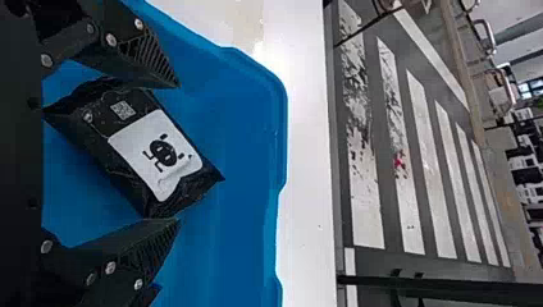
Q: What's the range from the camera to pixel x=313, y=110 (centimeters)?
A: Somewhere near 46.6 cm.
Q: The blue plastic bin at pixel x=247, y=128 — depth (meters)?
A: It's 0.300 m away.
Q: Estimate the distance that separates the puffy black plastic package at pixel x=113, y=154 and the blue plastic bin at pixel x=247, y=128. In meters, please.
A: About 0.137 m, straight-line.
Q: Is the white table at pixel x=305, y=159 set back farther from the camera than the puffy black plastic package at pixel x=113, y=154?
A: Yes
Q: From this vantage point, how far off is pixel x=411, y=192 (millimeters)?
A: I'd say 2579 mm.
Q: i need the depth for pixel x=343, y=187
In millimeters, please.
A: Estimated at 1842 mm.
